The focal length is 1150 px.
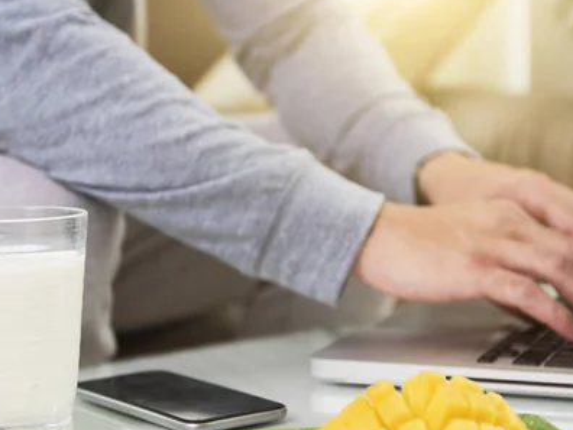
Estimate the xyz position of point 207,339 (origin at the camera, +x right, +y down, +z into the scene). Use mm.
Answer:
(-94, 148, 1371)

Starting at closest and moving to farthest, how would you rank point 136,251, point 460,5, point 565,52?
point 136,251
point 460,5
point 565,52

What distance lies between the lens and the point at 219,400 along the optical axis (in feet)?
2.28

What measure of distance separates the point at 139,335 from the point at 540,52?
1959 millimetres

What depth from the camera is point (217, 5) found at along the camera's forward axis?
126 centimetres

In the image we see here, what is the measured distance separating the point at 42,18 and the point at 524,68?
2294 mm

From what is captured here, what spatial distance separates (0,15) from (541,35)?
236 cm

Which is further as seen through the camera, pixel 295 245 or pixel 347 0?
pixel 347 0

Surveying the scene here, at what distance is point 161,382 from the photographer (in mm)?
753

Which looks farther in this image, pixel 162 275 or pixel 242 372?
pixel 162 275

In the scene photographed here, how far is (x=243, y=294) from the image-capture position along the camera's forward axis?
53.7 inches

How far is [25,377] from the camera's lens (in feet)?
1.95

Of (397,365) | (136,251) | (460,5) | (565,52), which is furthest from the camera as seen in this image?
(565,52)

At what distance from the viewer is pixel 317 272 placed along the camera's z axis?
2.86 ft

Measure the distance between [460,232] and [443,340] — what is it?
0.28 feet

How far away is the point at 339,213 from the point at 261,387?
0.14m

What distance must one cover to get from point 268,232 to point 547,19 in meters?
2.32

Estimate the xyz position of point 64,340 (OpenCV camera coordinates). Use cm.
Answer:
(-12, 7, 61)

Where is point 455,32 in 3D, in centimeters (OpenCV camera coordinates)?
(31, -34, 215)

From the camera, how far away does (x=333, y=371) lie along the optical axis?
0.78 meters

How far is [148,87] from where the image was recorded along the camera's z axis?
87 centimetres

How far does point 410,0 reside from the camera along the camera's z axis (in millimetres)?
2135

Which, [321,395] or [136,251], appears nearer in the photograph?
[321,395]
